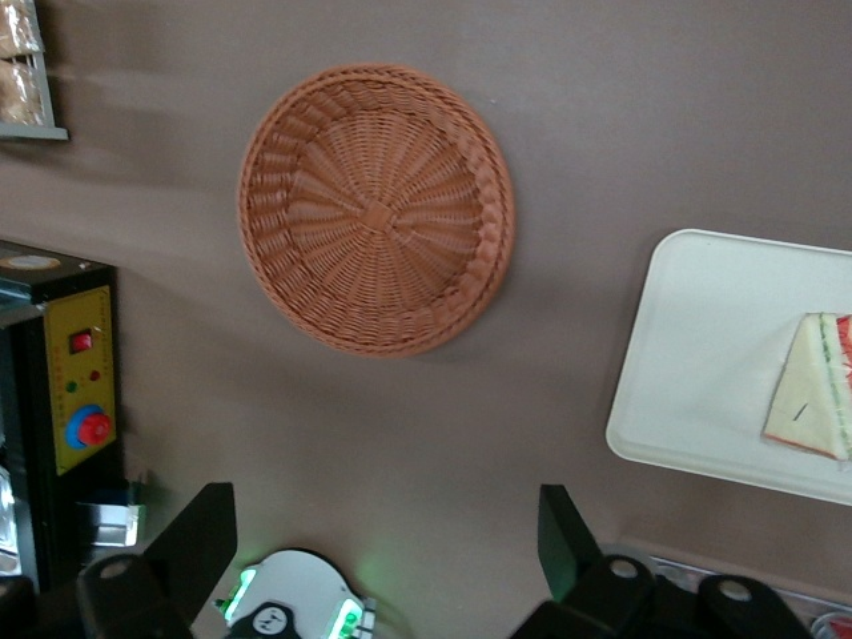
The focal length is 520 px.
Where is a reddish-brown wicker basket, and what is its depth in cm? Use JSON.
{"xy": [378, 211], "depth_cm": 55.8}
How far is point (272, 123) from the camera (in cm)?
51.3
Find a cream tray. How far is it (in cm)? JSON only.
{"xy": [704, 360], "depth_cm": 54.6}
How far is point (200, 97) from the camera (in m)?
0.574
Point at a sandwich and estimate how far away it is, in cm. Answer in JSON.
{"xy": [811, 404], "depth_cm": 53.6}
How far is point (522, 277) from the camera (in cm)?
56.0
